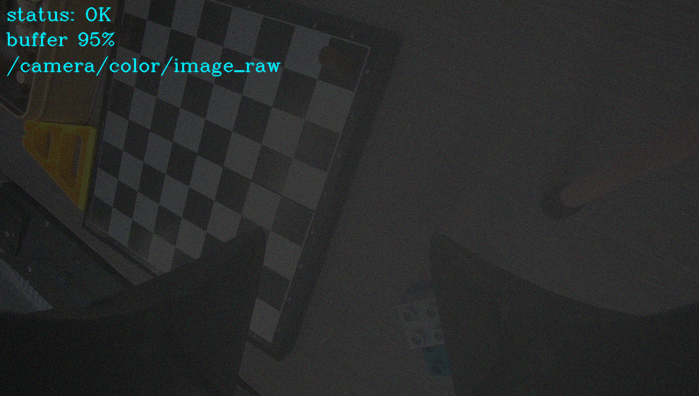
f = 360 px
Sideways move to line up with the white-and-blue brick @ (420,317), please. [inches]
Right by 1.9 inches

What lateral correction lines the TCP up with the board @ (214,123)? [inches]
Left by 4.6 inches

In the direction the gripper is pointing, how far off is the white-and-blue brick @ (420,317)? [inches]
Approximately 0.3 inches

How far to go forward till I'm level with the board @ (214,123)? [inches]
Approximately 6.5 inches

